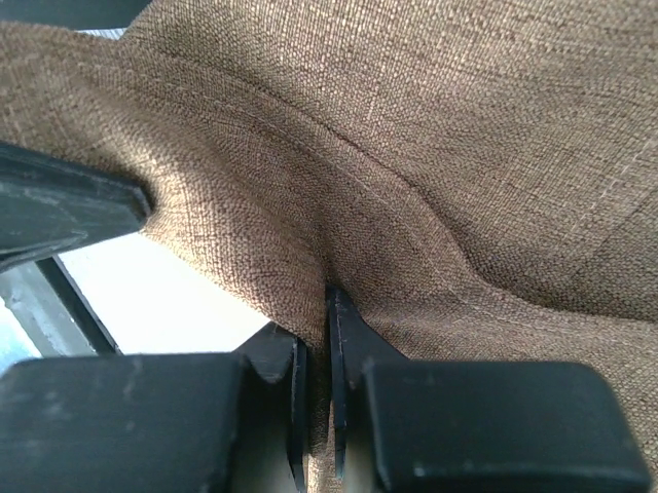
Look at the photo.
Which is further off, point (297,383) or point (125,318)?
point (125,318)
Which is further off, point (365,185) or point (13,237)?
point (365,185)
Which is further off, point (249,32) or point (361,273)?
point (361,273)
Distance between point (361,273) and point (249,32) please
74 mm
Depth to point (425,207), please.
112 mm
